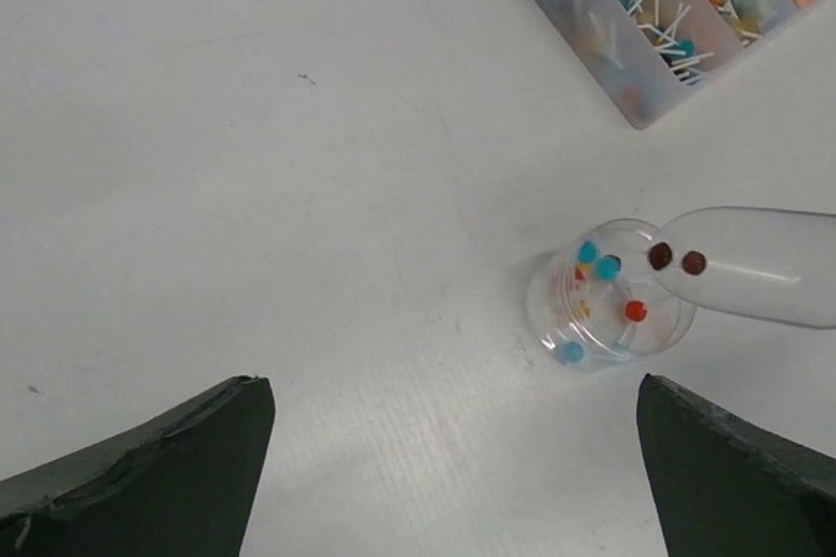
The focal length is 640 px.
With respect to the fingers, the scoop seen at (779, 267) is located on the right.
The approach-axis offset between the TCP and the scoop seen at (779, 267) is 5.4 inches.
